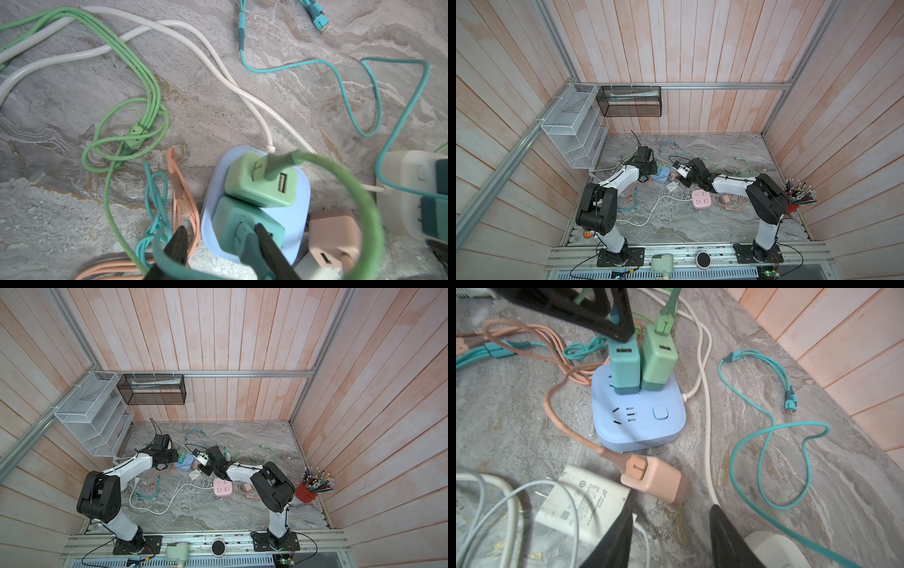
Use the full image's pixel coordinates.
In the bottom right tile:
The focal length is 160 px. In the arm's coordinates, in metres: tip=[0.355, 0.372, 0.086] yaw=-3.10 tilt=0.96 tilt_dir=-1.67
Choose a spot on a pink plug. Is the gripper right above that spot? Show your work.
Pink plug: pixel (657, 479)
Going straight down, the gripper lands at: (652, 513)
Error right in the image ≈ -0.004 m
Error up in the image ≈ 0.022 m
Image right, in the arm's axes = (cos(yaw), sin(yaw)) = (cos(-3.10), sin(-3.10)) = (-0.999, -0.042)
Image up, in the arm's axes = (-sin(yaw), cos(yaw)) = (0.042, -0.999)
Move = error right · image right + error up · image up = -0.004 · (-0.999, -0.042) + 0.022 · (0.042, -0.999) = (0.005, -0.022) m
Target = tip + move = (0.355, 0.372) + (0.005, -0.022) = (0.360, 0.350) m
Length of the move = √(0.005² + (-0.022)²) = 0.023 m
Lined up (within 0.02 m)? 0.023 ≥ 0.02, so no
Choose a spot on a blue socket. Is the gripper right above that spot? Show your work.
Blue socket: pixel (645, 423)
Going straight down, the gripper lands at: (652, 513)
Error right in the image ≈ -0.015 m
Error up in the image ≈ 0.077 m
Image right, in the arm's axes = (cos(yaw), sin(yaw)) = (cos(-3.10), sin(-3.10)) = (-0.999, -0.042)
Image up, in the arm's axes = (-sin(yaw), cos(yaw)) = (0.042, -0.999)
Move = error right · image right + error up · image up = -0.015 · (-0.999, -0.042) + 0.077 · (0.042, -0.999) = (0.018, -0.076) m
Target = tip + move = (0.355, 0.372) + (0.018, -0.076) = (0.373, 0.296) m
Length of the move = √(0.018² + (-0.076)²) = 0.078 m
Lined up (within 0.02 m)? 0.078 ≥ 0.02, so no
